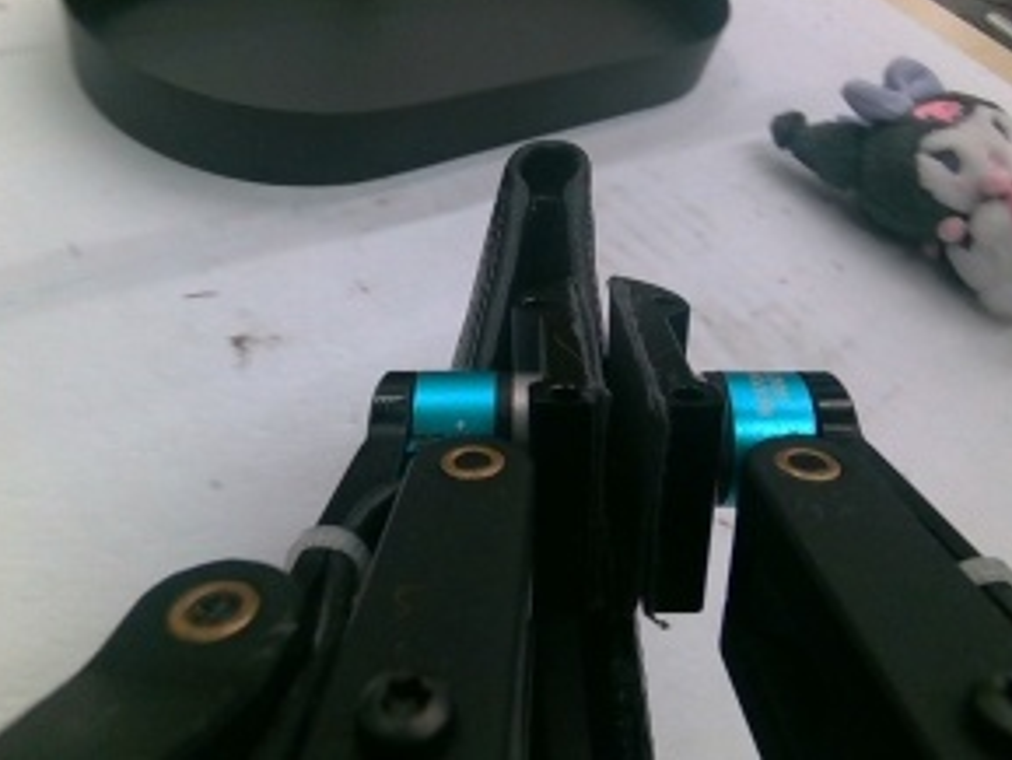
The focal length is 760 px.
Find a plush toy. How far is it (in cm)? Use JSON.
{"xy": [926, 155], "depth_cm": 29.5}
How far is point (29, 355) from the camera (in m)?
0.19
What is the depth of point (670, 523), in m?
0.09
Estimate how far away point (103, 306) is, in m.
0.21
